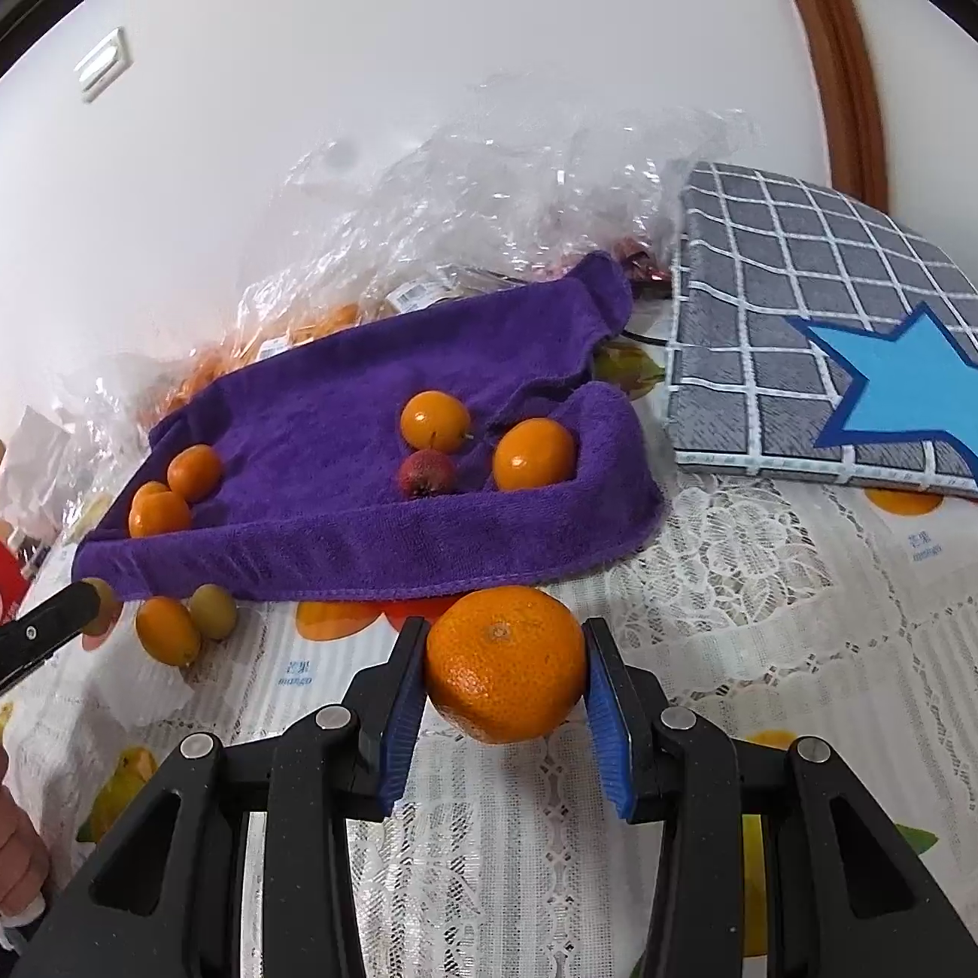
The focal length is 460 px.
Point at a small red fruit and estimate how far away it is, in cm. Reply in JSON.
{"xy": [428, 475], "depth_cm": 18.3}
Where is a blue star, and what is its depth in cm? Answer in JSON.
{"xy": [866, 353], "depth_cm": 17.5}
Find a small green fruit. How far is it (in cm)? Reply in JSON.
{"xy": [214, 611], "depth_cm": 17.3}
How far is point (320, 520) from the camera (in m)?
0.162
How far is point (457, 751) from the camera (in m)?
0.127
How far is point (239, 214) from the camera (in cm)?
38.1
